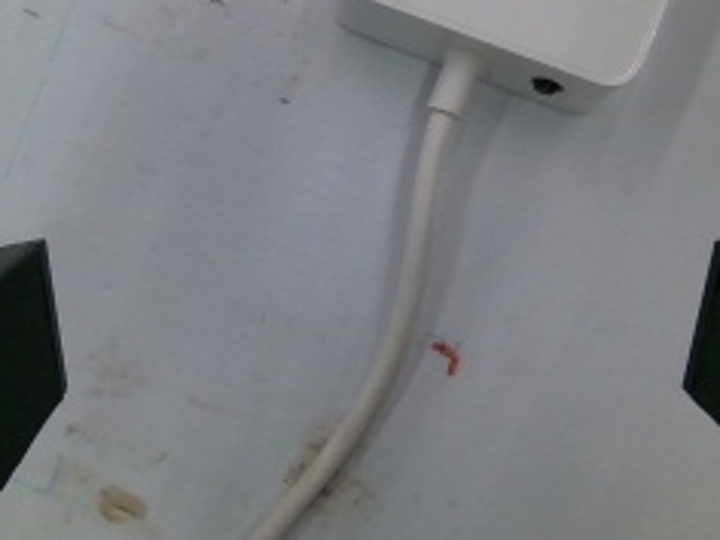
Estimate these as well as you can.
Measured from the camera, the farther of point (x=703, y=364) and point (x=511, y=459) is point (x=511, y=459).
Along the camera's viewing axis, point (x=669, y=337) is 20.5 cm out.
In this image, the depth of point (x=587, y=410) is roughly 20.6 cm.
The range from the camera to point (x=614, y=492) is 20.6 cm.
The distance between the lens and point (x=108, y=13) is 20.6 cm.
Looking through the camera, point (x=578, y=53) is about 17.6 cm away.
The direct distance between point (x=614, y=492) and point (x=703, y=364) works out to 11.8 cm.
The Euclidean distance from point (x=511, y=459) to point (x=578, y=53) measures 11.9 cm.
